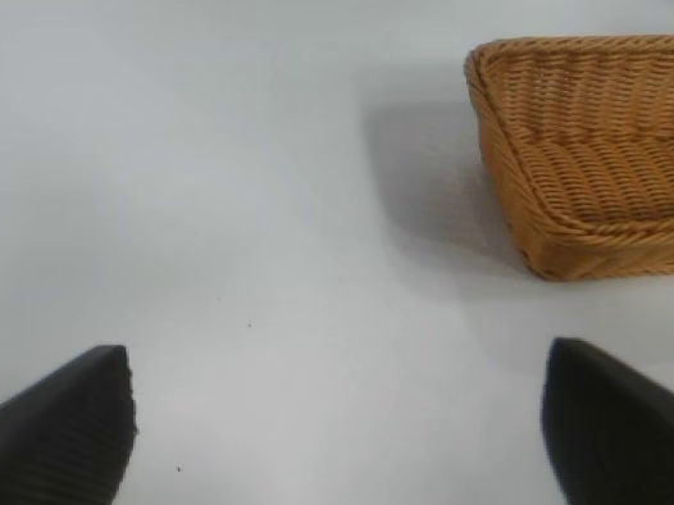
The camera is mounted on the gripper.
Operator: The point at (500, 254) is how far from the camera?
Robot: Seen from the camera, the point at (500, 254) lies at a depth of 18.1 in.
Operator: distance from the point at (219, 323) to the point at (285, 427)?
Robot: Measured point to point, the point at (219, 323) and the point at (285, 427) are 3.1 in apart.
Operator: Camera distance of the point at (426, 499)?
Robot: The point at (426, 499) lies at roughly 13.9 in from the camera.
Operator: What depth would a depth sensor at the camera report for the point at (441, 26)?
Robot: In this image, the depth of the point at (441, 26) is roughly 25.3 in.
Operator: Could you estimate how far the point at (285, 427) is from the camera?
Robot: The point at (285, 427) appears at a camera distance of 14.7 in.
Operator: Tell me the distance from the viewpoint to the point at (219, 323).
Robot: From the look of it, the point at (219, 323) is 16.2 in from the camera.
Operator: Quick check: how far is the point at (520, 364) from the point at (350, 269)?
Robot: The 3D distance between the point at (520, 364) and the point at (350, 269) comes to 4.9 in.
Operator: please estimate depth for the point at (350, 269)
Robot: From the look of it, the point at (350, 269) is 17.5 in from the camera.
